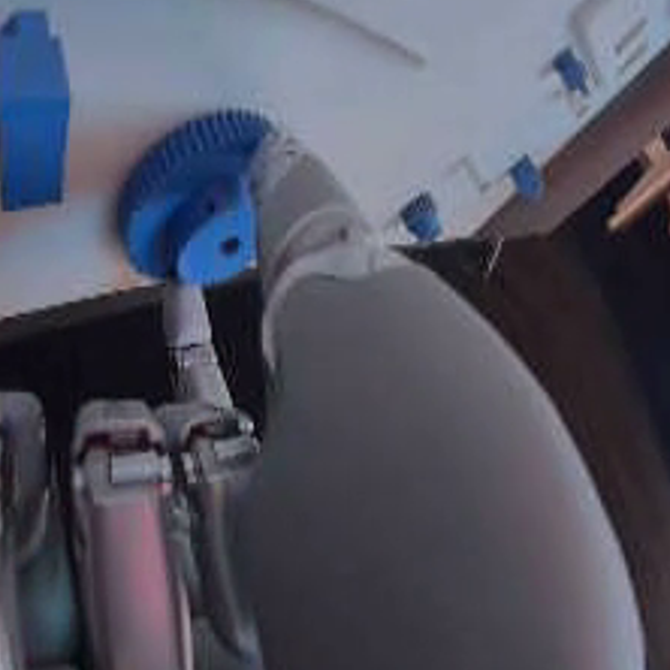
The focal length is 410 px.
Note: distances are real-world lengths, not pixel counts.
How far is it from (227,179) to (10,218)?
0.06m

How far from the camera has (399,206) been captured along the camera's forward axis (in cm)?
23.9

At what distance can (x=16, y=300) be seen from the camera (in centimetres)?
11.4

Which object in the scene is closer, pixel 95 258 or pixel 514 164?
pixel 95 258

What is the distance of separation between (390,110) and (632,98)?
31.3 centimetres

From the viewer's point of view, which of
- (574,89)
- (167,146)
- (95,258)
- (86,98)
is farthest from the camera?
(574,89)

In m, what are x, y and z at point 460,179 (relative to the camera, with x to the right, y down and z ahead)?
(0.082, -0.081, 0.255)

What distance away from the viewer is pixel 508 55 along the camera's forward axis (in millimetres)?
156

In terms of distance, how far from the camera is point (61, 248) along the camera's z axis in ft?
0.36

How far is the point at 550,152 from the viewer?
0.31m

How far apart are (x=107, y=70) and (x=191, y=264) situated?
0.06 m

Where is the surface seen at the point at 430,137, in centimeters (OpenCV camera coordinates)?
(4.6, -7.6, 18.6)

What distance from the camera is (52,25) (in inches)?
2.34

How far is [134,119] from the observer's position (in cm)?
8.9

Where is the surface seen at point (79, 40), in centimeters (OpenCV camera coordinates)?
(-5.0, -4.8, 6.4)

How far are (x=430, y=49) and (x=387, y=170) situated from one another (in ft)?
0.22

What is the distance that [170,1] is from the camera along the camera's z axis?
6.8 cm

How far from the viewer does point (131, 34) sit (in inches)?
2.75

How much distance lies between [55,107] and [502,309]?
4.189 feet

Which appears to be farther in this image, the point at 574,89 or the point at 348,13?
the point at 574,89

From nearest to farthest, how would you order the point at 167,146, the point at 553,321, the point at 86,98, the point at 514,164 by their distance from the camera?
1. the point at 86,98
2. the point at 167,146
3. the point at 514,164
4. the point at 553,321

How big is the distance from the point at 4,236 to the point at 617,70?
12.83 inches

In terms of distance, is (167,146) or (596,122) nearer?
(167,146)
